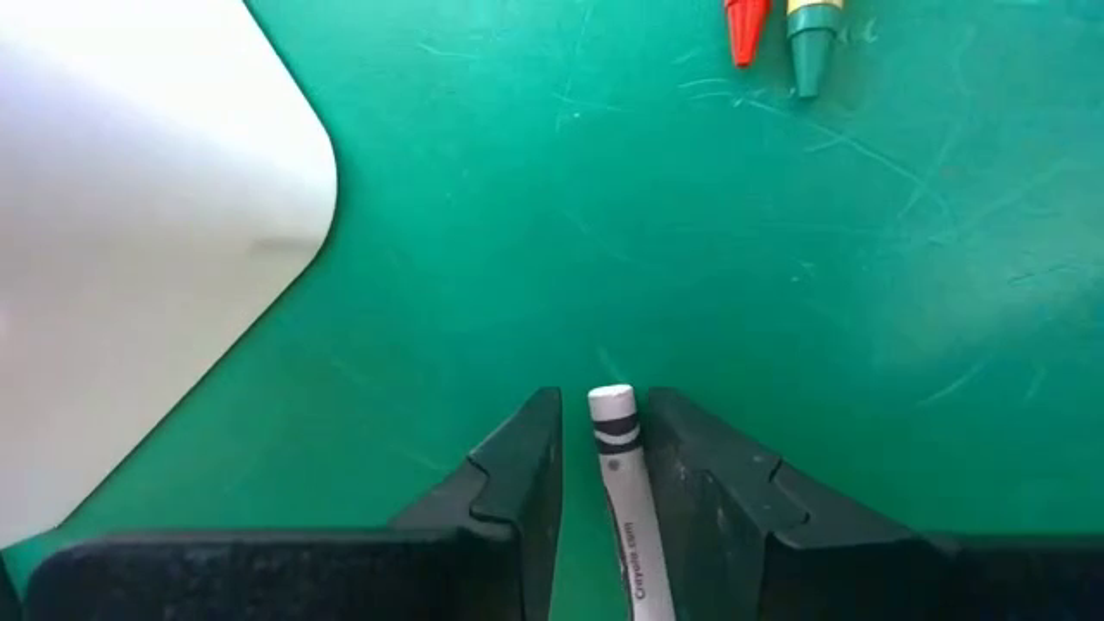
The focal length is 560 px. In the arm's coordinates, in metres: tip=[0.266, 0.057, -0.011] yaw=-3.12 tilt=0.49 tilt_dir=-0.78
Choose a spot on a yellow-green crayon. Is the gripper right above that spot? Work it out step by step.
Yellow-green crayon: pixel (815, 49)
Where the gripper would land: (608, 413)
Error right in the image ≈ 0.036 m
Error up in the image ≈ 0.063 m
Image right, in the arm's axes = (cos(yaw), sin(yaw)) = (cos(-3.12), sin(-3.12)) = (-1.000, -0.022)
Image up, in the arm's axes = (-sin(yaw), cos(yaw)) = (0.022, -1.000)
Move = error right * image right + error up * image up = 0.036 * (-1.000, -0.022) + 0.063 * (0.022, -1.000) = (-0.035, -0.064) m
New position = tip + move = (0.266, 0.057) + (-0.035, -0.064) = (0.231, -0.007) m
Length of the move = sqrt((-0.035)^2 + (-0.064)^2) = 0.073 m
Lined up (within 0.02 m)? 0.073 >= 0.02, so no
